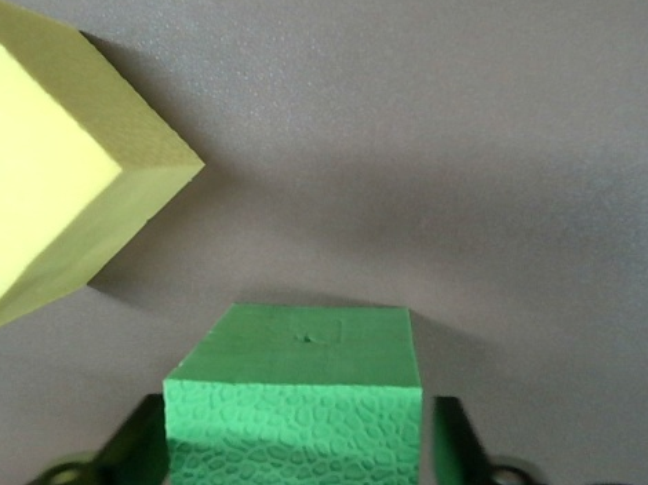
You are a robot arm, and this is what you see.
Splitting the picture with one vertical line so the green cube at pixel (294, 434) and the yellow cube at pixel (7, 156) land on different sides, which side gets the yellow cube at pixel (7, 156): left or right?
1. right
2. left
2. left
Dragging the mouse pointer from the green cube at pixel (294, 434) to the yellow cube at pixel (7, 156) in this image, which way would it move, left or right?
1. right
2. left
2. left
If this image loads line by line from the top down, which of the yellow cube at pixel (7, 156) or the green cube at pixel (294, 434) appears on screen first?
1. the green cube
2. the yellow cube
2. the yellow cube
